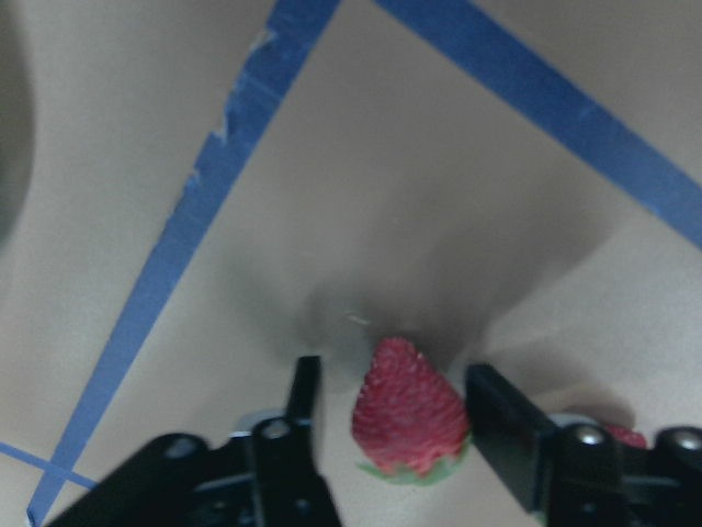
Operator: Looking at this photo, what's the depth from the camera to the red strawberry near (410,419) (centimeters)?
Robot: Depth: 13.2 cm.
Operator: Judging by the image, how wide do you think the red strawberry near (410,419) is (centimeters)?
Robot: It measures about 2.9 cm.
